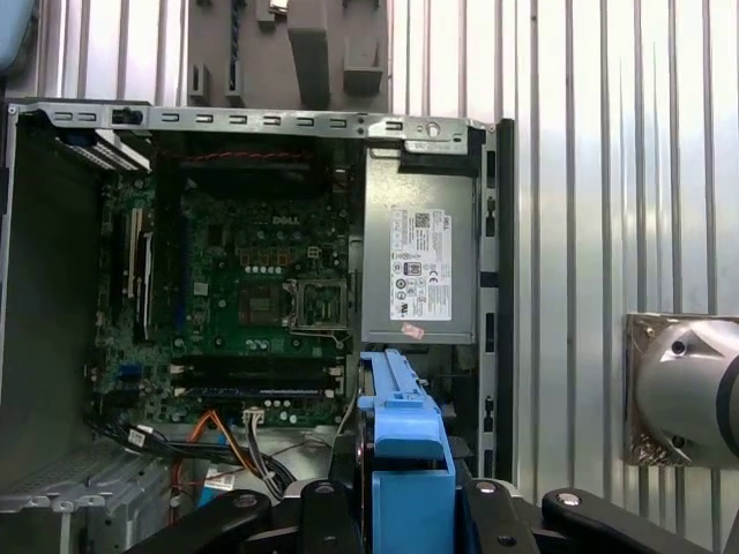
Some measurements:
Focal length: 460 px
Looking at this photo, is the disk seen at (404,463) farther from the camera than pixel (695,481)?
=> No.
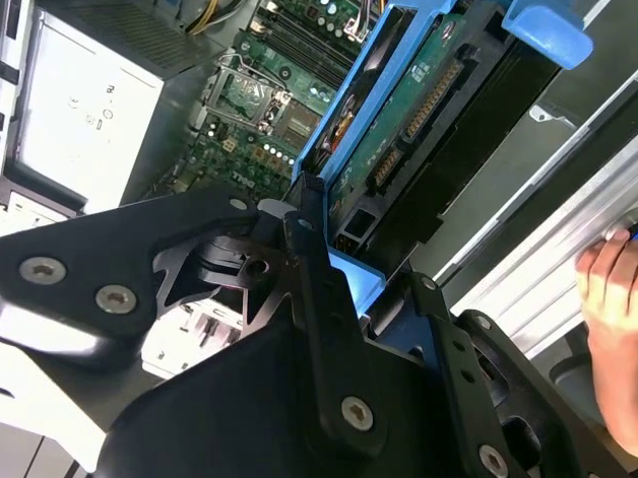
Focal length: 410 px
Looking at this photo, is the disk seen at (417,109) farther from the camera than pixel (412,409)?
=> Yes.
